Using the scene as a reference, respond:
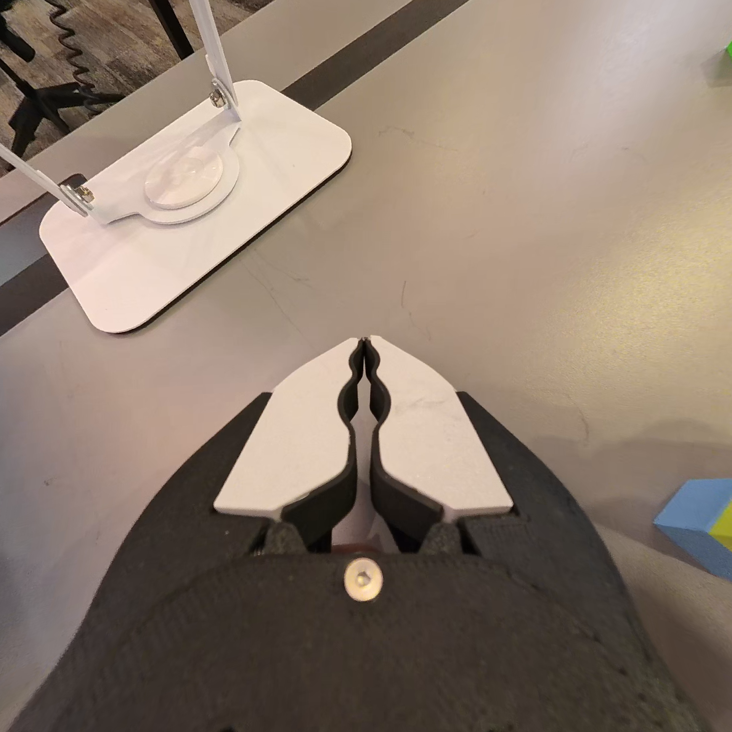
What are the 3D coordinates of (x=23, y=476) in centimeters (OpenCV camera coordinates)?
(-19.7, 6.4, 17.7)

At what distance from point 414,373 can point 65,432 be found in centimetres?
21.4

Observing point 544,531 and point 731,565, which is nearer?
point 544,531

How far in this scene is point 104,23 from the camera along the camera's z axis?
207.8cm

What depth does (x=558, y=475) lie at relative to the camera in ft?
0.456

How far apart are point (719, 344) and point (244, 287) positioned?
0.852ft

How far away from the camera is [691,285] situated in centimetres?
16.0

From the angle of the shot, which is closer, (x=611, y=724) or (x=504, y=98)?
(x=611, y=724)

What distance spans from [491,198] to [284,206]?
140 millimetres

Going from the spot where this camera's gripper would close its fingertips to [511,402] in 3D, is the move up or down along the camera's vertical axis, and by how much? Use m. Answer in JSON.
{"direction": "down", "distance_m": 0.028}

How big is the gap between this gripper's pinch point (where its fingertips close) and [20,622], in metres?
0.216

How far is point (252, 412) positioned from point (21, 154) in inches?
93.09

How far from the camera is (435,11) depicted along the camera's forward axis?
281 millimetres

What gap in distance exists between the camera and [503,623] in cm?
4.4

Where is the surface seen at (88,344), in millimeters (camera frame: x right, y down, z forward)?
(-185, -14, 204)

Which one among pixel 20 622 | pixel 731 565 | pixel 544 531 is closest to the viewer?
pixel 544 531

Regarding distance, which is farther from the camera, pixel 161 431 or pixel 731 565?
pixel 161 431

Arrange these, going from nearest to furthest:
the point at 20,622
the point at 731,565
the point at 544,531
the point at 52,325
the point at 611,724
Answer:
the point at 611,724
the point at 544,531
the point at 731,565
the point at 20,622
the point at 52,325

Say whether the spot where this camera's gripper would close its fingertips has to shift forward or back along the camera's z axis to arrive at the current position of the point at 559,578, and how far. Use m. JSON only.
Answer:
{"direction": "back", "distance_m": 0.090}

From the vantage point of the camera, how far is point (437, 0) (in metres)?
0.287

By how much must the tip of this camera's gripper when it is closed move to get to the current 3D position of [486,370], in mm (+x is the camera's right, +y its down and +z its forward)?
(63, 13, 18)

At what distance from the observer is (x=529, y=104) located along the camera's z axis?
223 millimetres

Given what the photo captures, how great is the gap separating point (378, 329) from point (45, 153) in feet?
1.242

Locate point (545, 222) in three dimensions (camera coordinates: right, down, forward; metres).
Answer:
(0.109, -0.087, 0.187)

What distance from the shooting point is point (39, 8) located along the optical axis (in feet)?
7.599

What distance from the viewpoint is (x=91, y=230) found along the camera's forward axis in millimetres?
237

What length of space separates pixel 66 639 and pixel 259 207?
26.2 cm
